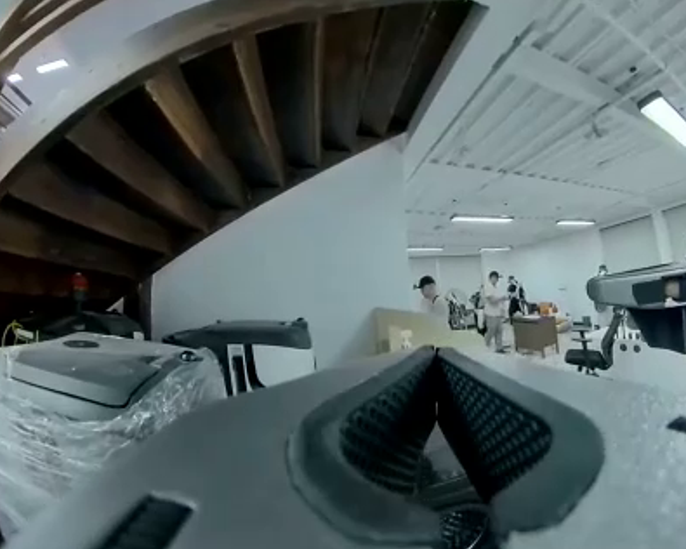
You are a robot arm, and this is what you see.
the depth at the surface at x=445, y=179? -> It's 2.840 metres away.
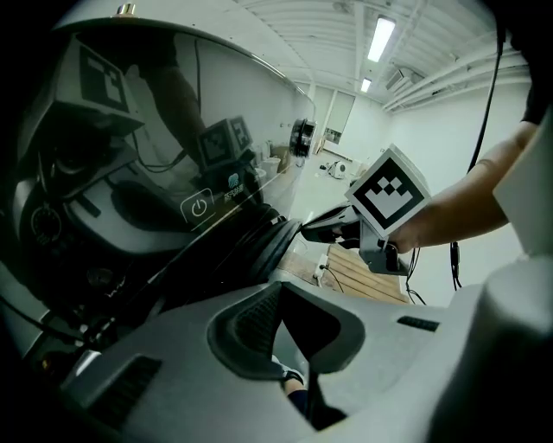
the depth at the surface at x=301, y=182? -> It's 2.448 metres away.
